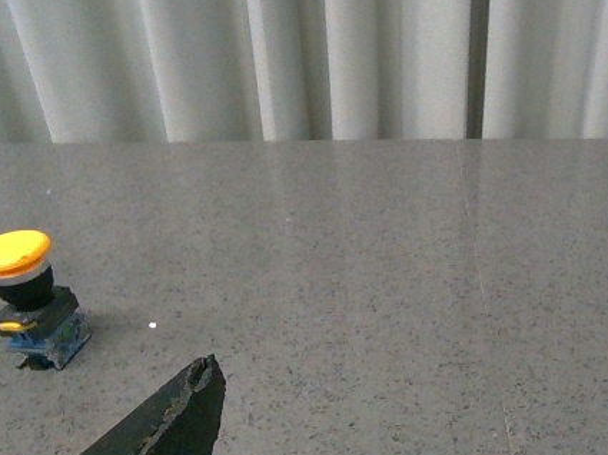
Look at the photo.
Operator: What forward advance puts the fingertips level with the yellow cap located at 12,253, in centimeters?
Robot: ~18.0 centimeters
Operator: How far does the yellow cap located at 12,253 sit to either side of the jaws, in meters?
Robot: left: 0.209 meters
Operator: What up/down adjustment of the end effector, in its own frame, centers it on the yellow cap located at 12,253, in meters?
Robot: down: 0.085 meters
